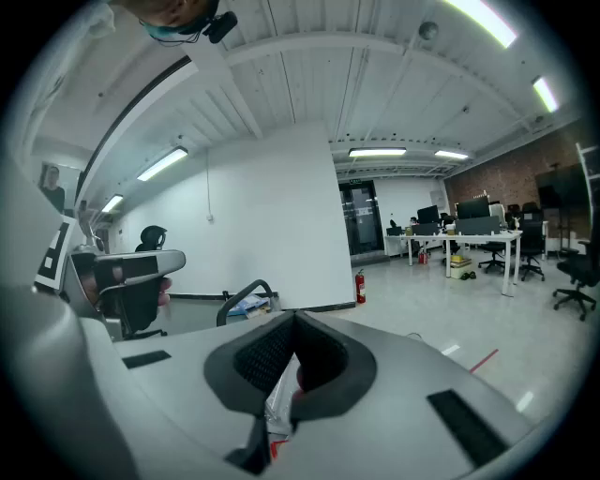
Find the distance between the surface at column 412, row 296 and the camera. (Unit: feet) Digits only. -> 5.3
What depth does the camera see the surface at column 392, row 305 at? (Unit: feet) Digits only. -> 5.2
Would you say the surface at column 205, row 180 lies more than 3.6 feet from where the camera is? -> Yes.
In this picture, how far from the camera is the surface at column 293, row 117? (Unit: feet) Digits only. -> 5.5
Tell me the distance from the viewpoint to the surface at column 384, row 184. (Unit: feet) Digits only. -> 12.8
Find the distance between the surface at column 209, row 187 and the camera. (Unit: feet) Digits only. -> 6.2
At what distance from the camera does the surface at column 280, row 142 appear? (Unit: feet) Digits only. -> 5.8
